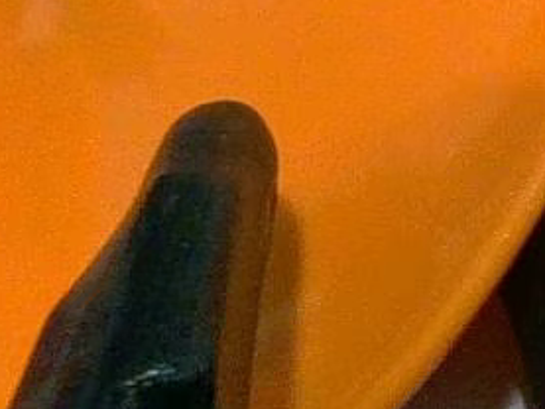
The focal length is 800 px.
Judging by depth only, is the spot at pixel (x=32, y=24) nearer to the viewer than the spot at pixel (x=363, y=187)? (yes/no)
No
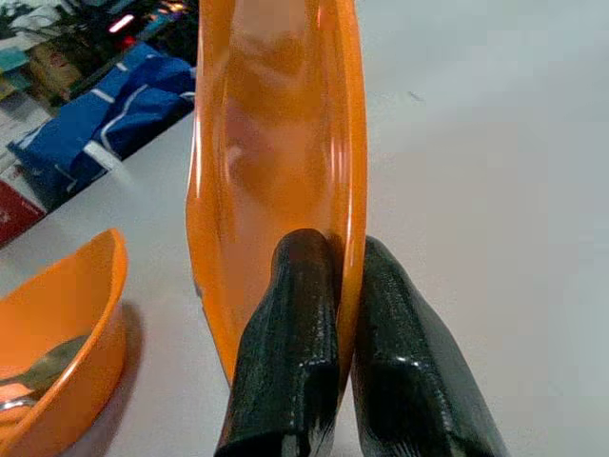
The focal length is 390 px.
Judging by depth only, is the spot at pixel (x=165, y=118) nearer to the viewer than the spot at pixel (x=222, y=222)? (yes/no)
No
